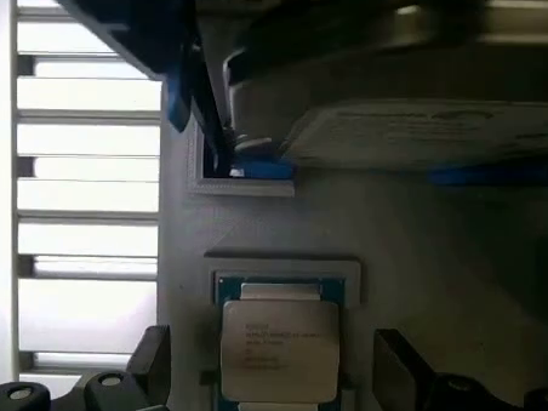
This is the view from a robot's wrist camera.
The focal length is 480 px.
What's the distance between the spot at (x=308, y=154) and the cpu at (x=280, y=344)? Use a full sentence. The distance from the spot at (x=308, y=154) to the cpu at (x=280, y=344) is 77 mm.
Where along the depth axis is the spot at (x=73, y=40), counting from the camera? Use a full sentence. Looking through the camera, the spot at (x=73, y=40) is about 182 mm away.
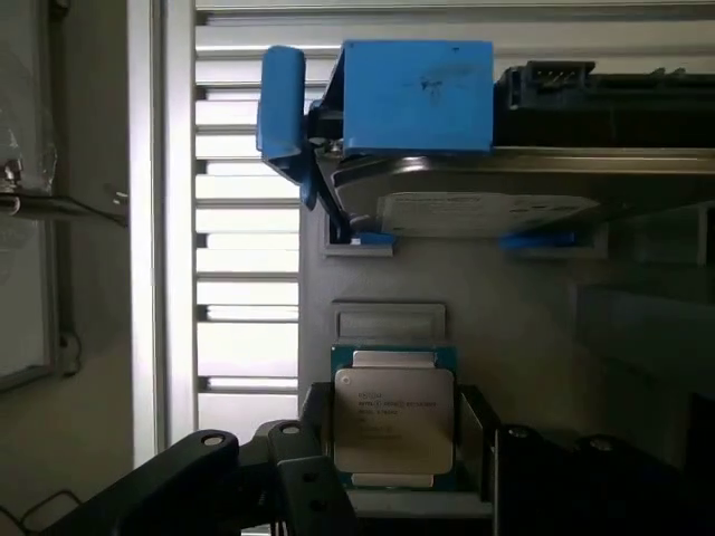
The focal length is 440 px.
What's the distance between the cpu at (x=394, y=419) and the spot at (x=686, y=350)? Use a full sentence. The distance from the cpu at (x=394, y=419) to the spot at (x=686, y=350) is 98 mm.
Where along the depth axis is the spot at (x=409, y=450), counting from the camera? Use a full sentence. Looking through the camera, the spot at (x=409, y=450) is about 139 mm away.
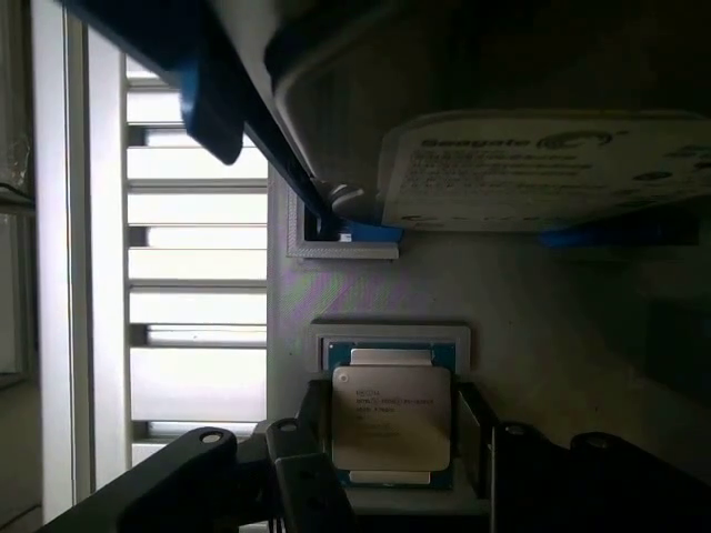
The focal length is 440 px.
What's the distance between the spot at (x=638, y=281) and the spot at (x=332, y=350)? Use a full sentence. The distance from the spot at (x=638, y=281) to the spot at (x=332, y=350) is 117 mm.
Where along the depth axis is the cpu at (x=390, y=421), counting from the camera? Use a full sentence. Looking through the camera, the cpu at (x=390, y=421) is about 146 mm away.
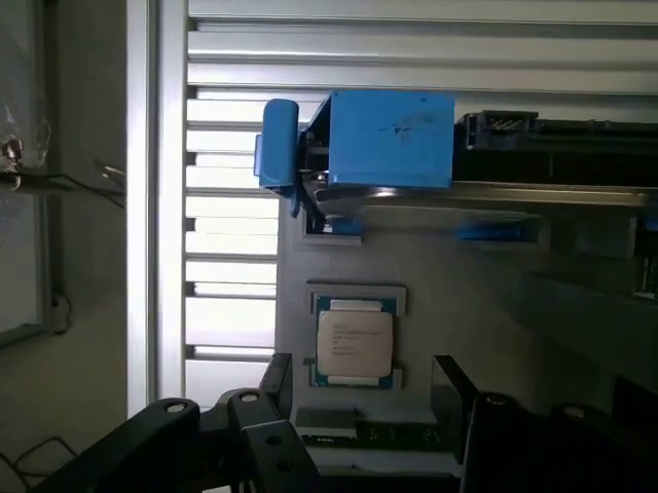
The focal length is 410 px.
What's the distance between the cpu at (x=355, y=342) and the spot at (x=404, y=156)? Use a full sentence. The distance from the cpu at (x=355, y=342) to the spot at (x=404, y=156) is 162 mm.
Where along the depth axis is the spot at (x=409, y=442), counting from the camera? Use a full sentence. Looking through the camera, the spot at (x=409, y=442) is about 225 mm away.
